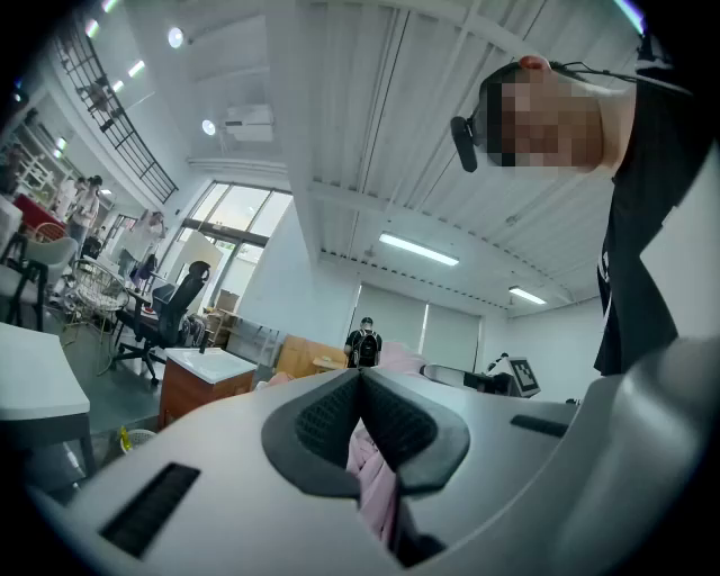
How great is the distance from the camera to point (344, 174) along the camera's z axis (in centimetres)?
190.1

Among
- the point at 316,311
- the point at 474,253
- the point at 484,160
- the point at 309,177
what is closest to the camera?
the point at 484,160

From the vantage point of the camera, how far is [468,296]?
4.527 metres

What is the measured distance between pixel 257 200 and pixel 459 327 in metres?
7.278

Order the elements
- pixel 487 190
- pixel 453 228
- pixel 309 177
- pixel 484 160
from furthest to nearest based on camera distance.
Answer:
pixel 453 228 → pixel 309 177 → pixel 487 190 → pixel 484 160

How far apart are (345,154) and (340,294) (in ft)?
9.318

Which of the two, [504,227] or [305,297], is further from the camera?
[305,297]

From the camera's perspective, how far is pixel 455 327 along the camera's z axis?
4.389 metres

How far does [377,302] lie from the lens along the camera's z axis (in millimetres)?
4147

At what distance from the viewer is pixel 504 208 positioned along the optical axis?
5.399 ft

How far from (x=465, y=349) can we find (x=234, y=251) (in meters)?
7.015

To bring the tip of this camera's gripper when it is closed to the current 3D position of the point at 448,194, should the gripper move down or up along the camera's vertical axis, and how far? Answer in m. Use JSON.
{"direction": "up", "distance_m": 1.211}

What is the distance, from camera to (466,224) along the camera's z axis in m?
2.130

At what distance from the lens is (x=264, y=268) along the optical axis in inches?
147.29

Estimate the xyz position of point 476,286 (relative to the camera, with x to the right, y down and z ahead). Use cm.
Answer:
(287.0, -7.8, 375.3)

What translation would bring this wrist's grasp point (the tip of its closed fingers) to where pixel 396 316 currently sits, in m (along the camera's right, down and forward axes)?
(0.889, 0.624, 4.035)

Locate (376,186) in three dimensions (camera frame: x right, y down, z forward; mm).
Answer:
(202, -1312, 1968)

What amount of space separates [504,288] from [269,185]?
24.255 ft

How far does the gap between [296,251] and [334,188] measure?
91.87 inches

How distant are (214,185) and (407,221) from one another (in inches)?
269.59

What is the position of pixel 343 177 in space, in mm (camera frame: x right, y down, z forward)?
(-211, -1427, 1933)

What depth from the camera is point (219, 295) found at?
10.005ft

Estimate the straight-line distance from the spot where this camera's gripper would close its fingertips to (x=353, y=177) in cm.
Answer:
231.2

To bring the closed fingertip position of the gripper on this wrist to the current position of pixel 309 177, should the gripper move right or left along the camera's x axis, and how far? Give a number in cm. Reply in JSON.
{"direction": "left", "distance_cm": 64.9}

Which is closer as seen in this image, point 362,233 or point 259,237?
point 362,233

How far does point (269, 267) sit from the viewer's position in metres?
3.773
